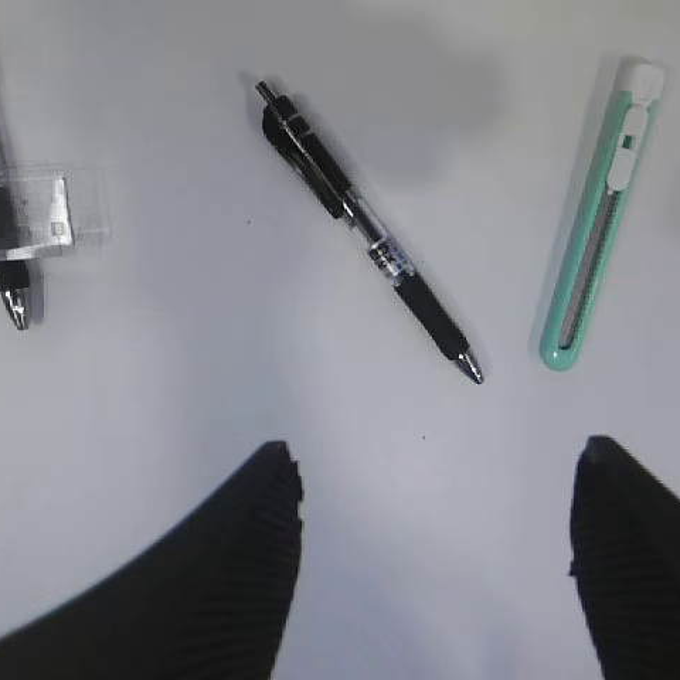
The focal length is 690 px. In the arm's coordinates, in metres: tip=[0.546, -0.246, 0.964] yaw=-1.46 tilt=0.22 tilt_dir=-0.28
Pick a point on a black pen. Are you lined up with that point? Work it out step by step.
Black pen: at (286, 131)
Going straight down, the gripper lands at: (390, 286)
Offset right in the image ~ -0.038 m
Offset up in the image ~ 0.060 m
Image right, in the arm's axes = (cos(yaw), sin(yaw)) = (cos(-1.46), sin(-1.46)) = (0.111, -0.994)
Image up, in the arm's axes = (-sin(yaw), cos(yaw)) = (0.994, 0.111)
Move = offset right * image right + offset up * image up = -0.038 * (0.111, -0.994) + 0.060 * (0.994, 0.111) = (0.055, 0.044) m
Target = tip + move = (0.546, -0.246) + (0.055, 0.044) = (0.601, -0.202) m
Length of the move = sqrt(0.055**2 + 0.044**2) = 0.070 m
Lined up (within 0.02 m)? 0.070 >= 0.02, so no
